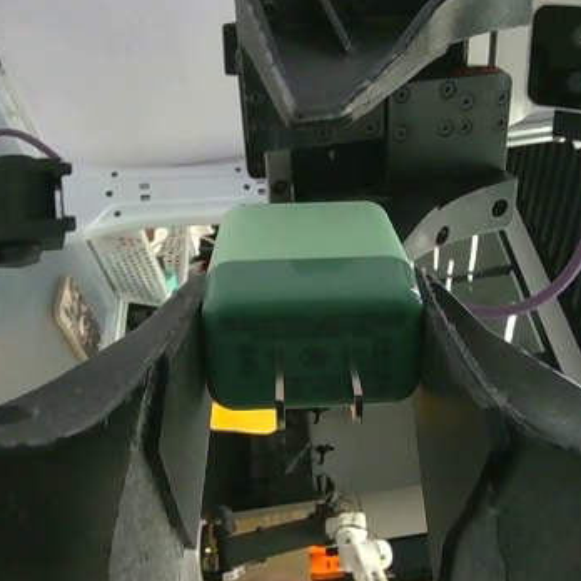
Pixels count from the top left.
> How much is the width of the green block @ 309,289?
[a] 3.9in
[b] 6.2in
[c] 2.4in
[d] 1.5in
d
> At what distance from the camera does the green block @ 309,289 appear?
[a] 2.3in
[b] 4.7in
b
